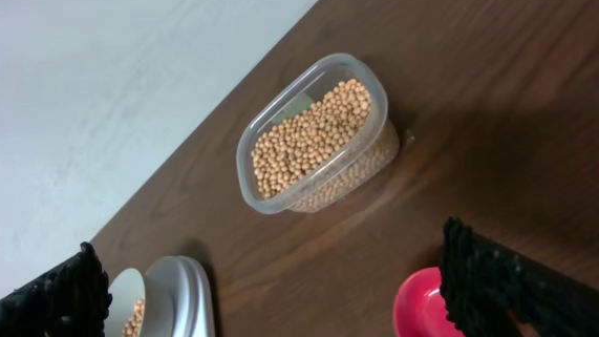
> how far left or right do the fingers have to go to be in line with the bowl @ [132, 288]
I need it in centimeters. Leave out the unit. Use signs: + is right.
-16.6
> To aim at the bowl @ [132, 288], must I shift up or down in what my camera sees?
down
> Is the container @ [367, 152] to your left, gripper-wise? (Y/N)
N
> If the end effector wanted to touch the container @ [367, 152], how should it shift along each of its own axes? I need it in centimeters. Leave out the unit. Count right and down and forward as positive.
8.8, 5.1, 18.5
